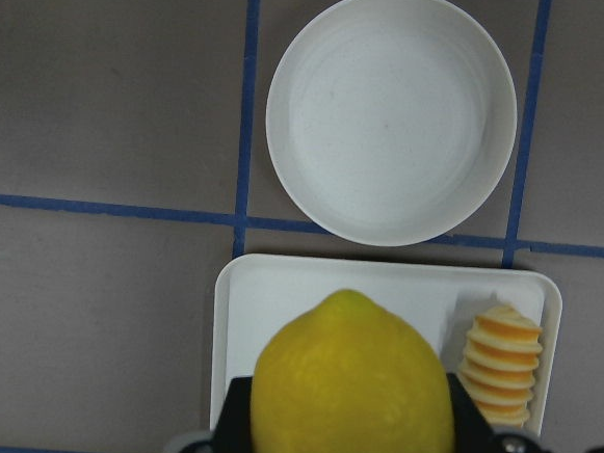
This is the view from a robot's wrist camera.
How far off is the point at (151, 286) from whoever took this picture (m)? 0.43 m.
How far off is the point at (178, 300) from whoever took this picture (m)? 0.43 m.
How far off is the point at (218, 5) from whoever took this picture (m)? 0.39 m.
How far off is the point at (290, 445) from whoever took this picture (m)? 0.12 m.
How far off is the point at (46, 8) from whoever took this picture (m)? 0.39 m.
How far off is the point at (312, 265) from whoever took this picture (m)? 0.42 m.
